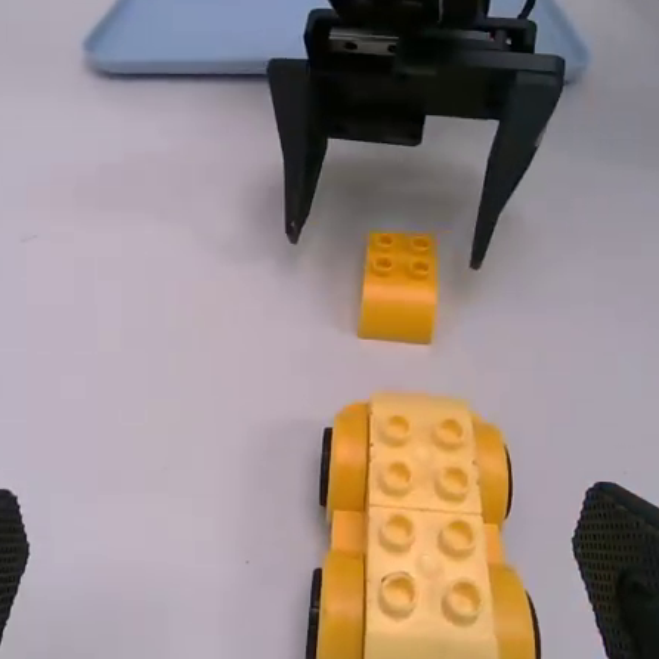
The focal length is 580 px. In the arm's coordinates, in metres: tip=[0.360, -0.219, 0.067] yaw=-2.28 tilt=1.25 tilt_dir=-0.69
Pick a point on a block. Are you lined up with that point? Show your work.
Block: at (398, 288)
Going straight down, the gripper lands at: (322, 651)
Offset right in the image ≈ 0.036 m
Offset up in the image ≈ 0.138 m
Image right, in the arm's axes = (cos(yaw), sin(yaw)) = (cos(-2.28), sin(-2.28)) = (-0.651, -0.759)
Image up, in the arm's axes = (-sin(yaw), cos(yaw)) = (0.759, -0.651)
Move = offset right * image right + offset up * image up = 0.036 * (-0.651, -0.759) + 0.138 * (0.759, -0.651) = (0.081, -0.117) m
Goal = tip + move = (0.360, -0.219) + (0.081, -0.117) = (0.441, -0.336) m
Length of the move = sqrt(0.081^2 + (-0.117)^2) = 0.142 m
Lined up (within 0.02 m)? 0.142 >= 0.02, so no
